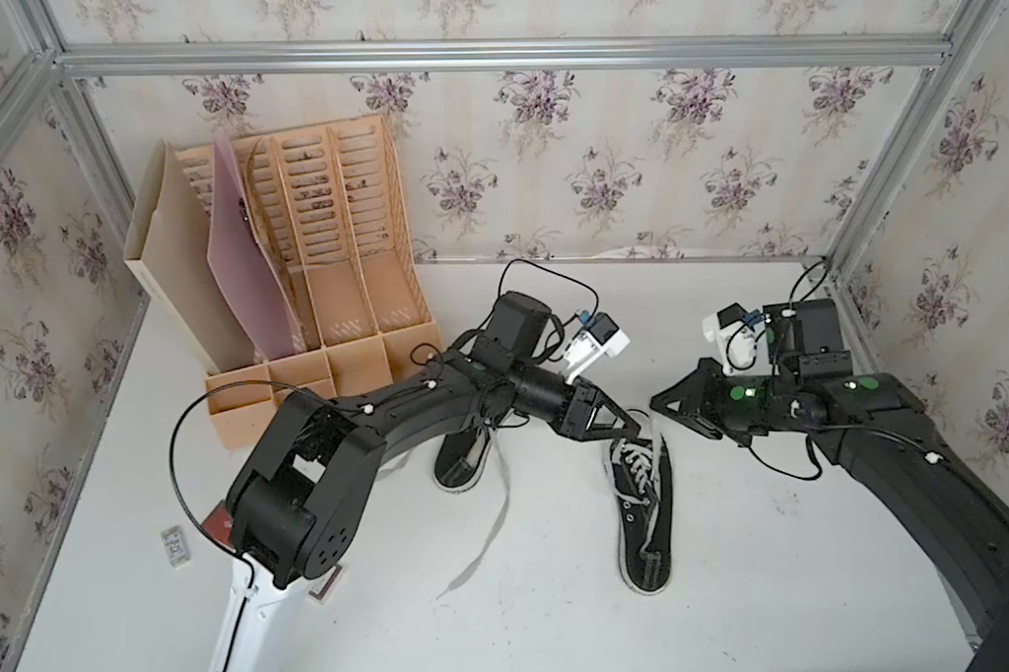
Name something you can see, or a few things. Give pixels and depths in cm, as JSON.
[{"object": "pink folder", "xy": [271, 328], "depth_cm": 97.1}]
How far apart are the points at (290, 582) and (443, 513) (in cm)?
39.1
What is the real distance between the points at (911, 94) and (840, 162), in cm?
13.5
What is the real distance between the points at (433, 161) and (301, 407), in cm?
64.8
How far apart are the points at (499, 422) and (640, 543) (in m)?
0.244
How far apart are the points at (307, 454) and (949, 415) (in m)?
0.914
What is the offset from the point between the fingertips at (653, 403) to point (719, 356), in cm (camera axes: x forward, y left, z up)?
-8.5, -4.8, 5.8
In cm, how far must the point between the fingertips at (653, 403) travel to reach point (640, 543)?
18.3
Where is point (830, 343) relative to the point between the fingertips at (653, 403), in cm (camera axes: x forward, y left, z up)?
-18.2, -11.5, 7.3
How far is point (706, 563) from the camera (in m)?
0.900
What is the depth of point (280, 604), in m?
0.575
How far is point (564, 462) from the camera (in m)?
0.986
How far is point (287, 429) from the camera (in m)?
0.580
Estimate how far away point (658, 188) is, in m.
1.175
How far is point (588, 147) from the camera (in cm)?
112.1
